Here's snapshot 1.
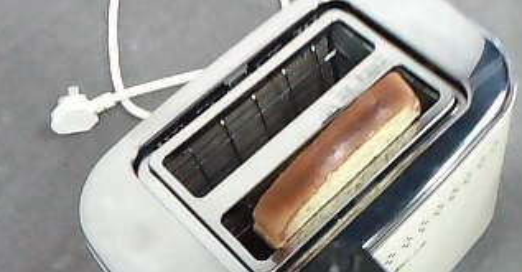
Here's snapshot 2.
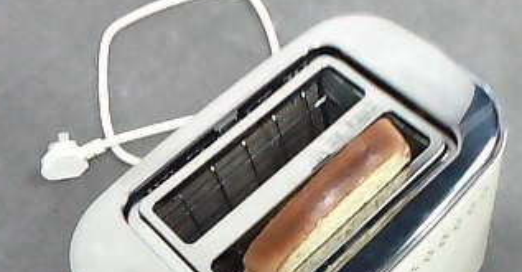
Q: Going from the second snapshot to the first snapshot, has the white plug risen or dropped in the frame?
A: risen
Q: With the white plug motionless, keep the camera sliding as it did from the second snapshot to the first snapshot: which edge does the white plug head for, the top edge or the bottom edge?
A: the top edge
